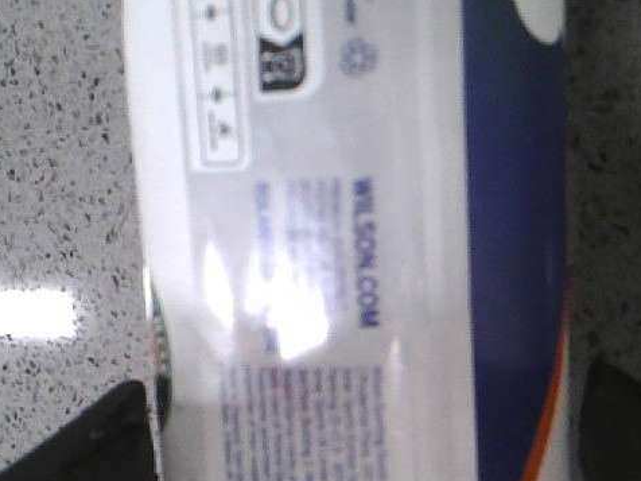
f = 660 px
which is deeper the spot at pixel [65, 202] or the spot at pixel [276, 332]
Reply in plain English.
Of the pair the spot at pixel [65, 202] and the spot at pixel [276, 332], the one farther out is the spot at pixel [65, 202].
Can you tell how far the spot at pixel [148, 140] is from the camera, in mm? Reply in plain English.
By my estimate, the spot at pixel [148, 140] is 96 mm from the camera.
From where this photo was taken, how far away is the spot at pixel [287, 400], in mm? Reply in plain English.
Along the camera's viewing axis, the spot at pixel [287, 400] is 92 mm out.
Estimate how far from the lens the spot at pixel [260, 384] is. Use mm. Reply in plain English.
The z-distance from the camera to the spot at pixel [260, 384] is 93 mm.
